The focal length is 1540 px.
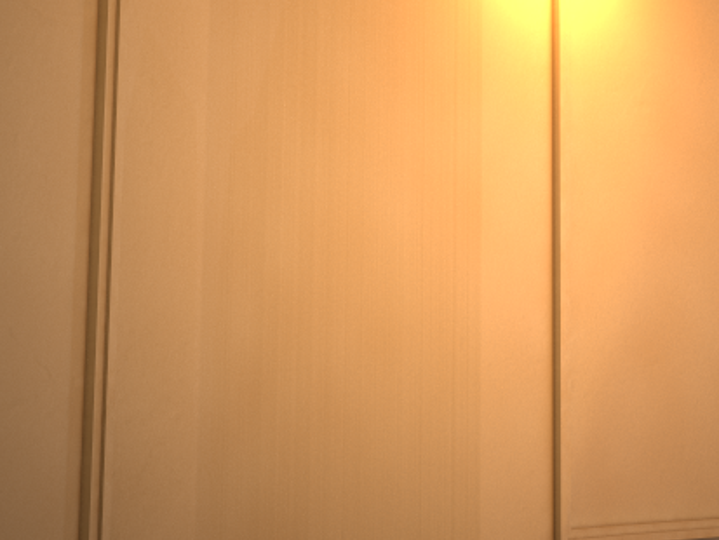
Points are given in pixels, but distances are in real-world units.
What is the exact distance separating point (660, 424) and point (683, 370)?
5.9 inches

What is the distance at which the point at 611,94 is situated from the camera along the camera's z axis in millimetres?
3546

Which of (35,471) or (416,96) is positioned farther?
(416,96)

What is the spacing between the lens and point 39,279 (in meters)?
2.15

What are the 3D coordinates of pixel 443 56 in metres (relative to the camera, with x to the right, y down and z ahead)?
(0.17, -0.44, 3.15)

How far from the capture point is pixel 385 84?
3.00 meters

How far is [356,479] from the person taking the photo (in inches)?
113

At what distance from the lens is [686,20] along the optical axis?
372 cm

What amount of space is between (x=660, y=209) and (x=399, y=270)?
90 cm

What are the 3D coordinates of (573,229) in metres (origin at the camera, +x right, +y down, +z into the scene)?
(0.48, -0.09, 3.43)

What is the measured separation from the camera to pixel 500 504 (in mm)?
3206

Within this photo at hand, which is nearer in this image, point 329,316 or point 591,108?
point 329,316

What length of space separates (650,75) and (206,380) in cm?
159

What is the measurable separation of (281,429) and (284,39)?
0.68m

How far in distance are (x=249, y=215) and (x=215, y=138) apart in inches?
6.1

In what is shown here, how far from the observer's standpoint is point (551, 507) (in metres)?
3.32

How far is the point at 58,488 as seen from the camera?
2.19 metres

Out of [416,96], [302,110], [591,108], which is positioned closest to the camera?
[302,110]

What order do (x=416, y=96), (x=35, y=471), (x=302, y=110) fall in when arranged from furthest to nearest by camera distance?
1. (x=416, y=96)
2. (x=302, y=110)
3. (x=35, y=471)

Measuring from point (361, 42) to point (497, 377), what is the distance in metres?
0.77

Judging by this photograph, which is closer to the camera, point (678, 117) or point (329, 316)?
point (329, 316)

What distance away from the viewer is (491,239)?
3.23 meters

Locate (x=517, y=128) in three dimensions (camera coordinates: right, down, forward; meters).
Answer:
(0.34, -0.31, 3.32)
